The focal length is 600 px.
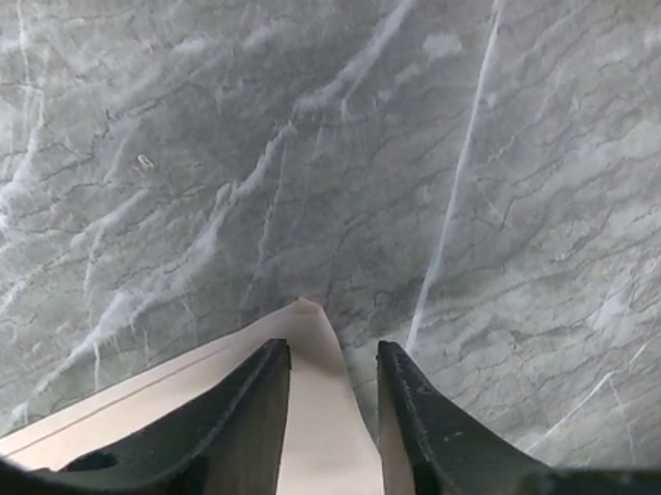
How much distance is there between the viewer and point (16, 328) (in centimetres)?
12.8

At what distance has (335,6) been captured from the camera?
119 millimetres

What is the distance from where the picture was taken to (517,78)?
0.138m

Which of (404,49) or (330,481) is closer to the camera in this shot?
(404,49)

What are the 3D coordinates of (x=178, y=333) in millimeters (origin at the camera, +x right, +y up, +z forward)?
(-35, -20, 140)

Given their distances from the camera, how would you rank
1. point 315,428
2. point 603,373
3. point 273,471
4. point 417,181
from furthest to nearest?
point 603,373
point 315,428
point 417,181
point 273,471

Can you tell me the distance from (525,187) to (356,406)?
2.99 inches

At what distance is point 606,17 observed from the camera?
13.8 centimetres

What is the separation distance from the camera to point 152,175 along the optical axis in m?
0.122

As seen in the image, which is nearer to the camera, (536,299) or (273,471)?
(273,471)

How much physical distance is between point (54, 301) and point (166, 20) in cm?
6.2

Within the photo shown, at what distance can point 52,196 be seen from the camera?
0.118 m

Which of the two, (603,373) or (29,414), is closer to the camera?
(29,414)

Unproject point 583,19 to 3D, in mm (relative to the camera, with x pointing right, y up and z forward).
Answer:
(58, 52, 137)

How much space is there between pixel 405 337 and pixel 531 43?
0.262ft

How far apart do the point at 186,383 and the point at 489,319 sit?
8.5cm

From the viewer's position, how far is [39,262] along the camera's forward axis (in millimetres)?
123

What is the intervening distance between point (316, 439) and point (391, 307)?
4.6 cm

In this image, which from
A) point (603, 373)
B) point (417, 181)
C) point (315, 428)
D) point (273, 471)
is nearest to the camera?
point (273, 471)

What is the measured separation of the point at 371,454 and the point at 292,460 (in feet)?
0.085

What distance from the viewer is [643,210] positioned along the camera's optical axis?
0.559 ft

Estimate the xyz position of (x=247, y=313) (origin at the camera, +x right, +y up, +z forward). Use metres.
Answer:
(-0.020, -0.016, 0.144)

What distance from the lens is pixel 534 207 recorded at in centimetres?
15.7
